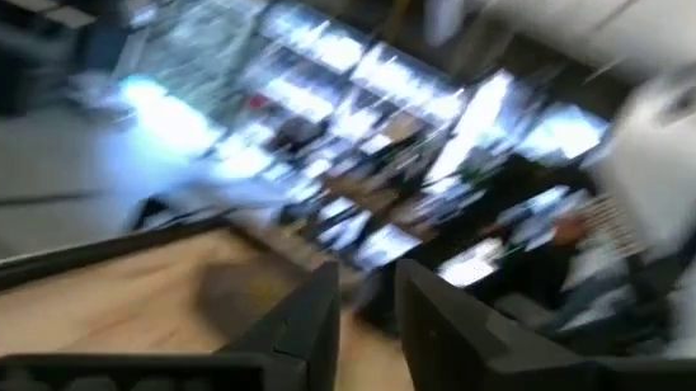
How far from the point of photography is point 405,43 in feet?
13.111

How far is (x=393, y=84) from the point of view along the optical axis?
13.218 ft

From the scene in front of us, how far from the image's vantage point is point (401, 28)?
403.1 cm

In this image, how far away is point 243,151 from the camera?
434.6cm

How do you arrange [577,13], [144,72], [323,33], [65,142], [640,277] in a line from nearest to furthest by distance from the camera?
[640,277], [65,142], [577,13], [323,33], [144,72]

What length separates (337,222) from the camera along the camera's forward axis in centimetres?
245.4

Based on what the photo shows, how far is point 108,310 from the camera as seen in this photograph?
447 mm

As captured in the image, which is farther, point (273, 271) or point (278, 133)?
point (278, 133)

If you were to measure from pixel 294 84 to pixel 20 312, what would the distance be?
4053 mm

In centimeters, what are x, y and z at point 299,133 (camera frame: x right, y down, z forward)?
(-50.3, -62.4, 419.5)

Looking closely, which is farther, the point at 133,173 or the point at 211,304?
the point at 133,173

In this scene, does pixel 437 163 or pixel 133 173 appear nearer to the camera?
pixel 133 173

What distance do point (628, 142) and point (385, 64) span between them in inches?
85.19

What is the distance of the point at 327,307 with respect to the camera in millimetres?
76

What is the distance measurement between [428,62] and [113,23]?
313.8 centimetres

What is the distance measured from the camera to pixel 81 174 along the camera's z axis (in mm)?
2641

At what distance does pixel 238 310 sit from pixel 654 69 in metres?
4.114

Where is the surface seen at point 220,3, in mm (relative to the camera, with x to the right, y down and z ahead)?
(-1332, -2000, 4266)

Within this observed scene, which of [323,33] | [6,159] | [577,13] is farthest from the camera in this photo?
[323,33]

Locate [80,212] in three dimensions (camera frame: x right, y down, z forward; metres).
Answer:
(-1.497, 0.096, 2.230)

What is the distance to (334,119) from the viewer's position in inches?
161.67

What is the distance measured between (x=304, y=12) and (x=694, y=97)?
11.053 feet

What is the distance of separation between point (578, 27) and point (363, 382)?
12.592 feet
